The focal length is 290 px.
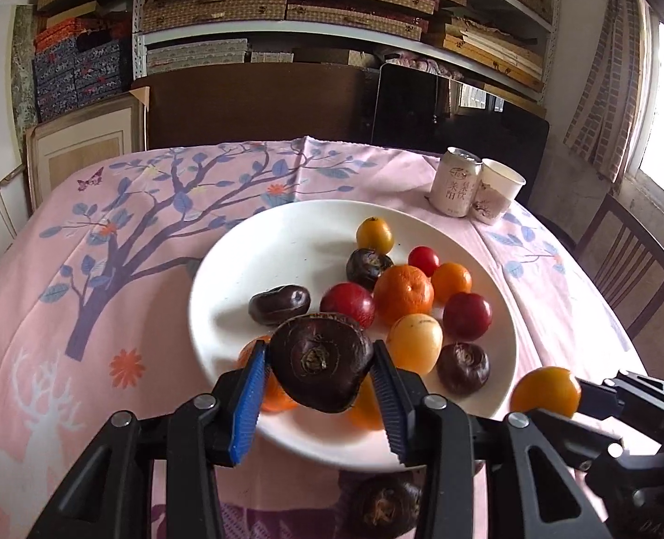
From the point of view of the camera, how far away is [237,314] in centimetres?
20.5

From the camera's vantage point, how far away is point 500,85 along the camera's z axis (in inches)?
39.59

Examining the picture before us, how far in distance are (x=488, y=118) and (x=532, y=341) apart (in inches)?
44.92

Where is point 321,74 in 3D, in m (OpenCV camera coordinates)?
(-0.031, -0.720, 0.877)

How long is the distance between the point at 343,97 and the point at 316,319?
1.068m

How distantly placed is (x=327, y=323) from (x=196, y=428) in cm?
6.8

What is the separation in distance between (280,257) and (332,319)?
5.92 inches

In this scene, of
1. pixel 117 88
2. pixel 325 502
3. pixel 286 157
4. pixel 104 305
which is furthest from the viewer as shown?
pixel 117 88

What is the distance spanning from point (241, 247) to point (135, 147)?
0.960 metres

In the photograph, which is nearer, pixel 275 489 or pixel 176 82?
pixel 275 489

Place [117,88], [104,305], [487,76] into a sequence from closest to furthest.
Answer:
[104,305] < [117,88] < [487,76]

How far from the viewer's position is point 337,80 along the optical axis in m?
0.901

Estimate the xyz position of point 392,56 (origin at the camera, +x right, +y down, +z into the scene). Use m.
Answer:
(0.266, -0.902, 0.943)

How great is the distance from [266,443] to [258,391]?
7.9cm

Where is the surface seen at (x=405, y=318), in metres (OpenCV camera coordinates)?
(0.047, 0.031, 0.177)

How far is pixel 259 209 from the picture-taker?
1.088 feet

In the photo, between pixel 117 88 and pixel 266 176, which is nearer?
pixel 266 176

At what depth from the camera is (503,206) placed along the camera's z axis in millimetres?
358

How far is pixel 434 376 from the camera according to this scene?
0.186m

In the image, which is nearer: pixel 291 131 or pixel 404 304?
pixel 404 304

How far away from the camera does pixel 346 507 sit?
12.4cm

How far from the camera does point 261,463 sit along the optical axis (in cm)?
13.8

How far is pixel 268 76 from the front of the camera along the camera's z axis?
2.782ft
